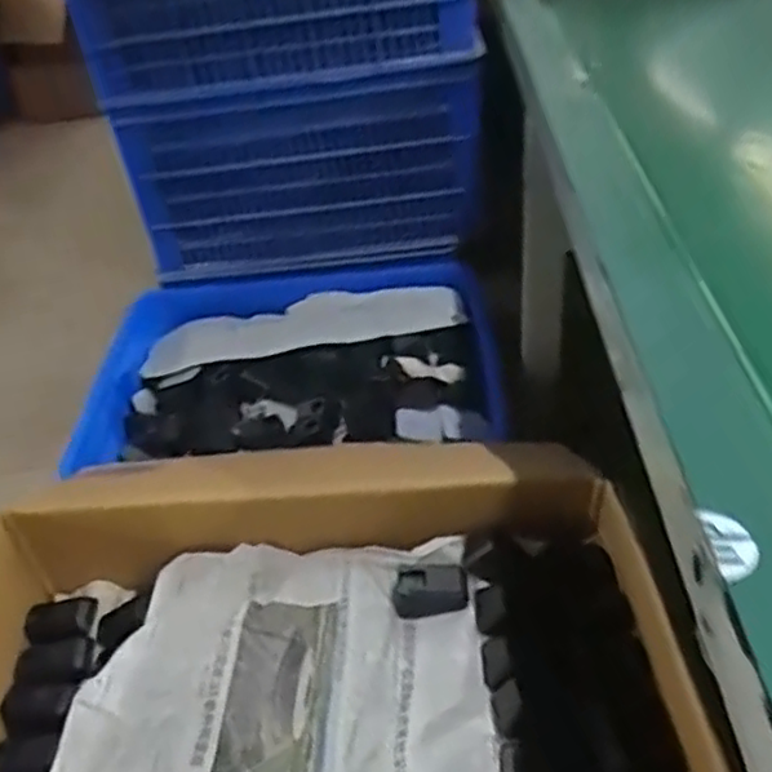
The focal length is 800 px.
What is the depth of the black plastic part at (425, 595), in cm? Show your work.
Endpoints: (391, 592), (468, 592)
Physical span: about 7.1 cm
Span in pixels = 468 - 391 = 77 px
Distance = focal length * physical span / span in pixels = 800 * 7.1 / 77 = 73.8 cm
